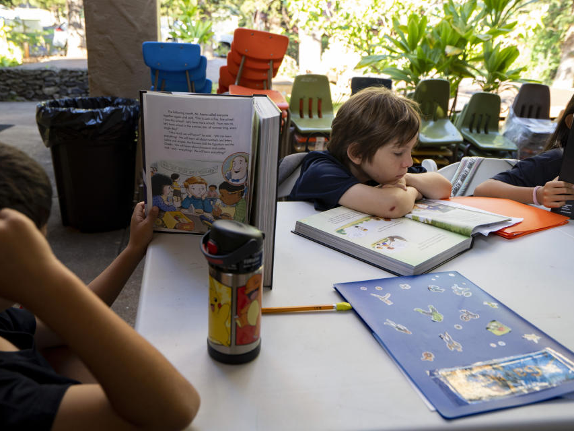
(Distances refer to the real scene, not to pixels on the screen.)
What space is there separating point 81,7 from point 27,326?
1975 cm

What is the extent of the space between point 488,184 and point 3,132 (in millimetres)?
6036

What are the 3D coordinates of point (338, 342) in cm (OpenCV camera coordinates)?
(9, 21, 75)

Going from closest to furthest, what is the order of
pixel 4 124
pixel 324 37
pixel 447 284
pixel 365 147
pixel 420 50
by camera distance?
pixel 447 284
pixel 365 147
pixel 420 50
pixel 4 124
pixel 324 37

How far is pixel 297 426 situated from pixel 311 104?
13.4 ft

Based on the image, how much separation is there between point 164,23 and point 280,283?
20.7m

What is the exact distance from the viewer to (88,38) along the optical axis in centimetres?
332

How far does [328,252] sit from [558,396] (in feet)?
1.85

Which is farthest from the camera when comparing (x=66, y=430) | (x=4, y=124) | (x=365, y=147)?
(x=4, y=124)

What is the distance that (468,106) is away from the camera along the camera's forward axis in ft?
14.2

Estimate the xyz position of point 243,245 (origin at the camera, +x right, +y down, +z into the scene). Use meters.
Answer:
(-0.06, 0.04, 0.62)

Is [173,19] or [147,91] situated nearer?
[147,91]

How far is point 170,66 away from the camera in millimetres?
3374

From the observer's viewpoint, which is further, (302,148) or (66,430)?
(302,148)

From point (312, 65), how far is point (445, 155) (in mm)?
7928

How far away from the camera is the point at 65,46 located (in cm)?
1559

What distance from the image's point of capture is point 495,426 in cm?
59

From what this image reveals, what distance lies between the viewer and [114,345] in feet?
1.76

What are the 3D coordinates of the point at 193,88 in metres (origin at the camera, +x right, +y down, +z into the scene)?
(-0.77, -1.04, 3.75)

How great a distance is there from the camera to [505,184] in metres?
1.69

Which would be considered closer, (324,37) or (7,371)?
(7,371)

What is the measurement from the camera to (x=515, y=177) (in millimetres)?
1755

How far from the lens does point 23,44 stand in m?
12.0
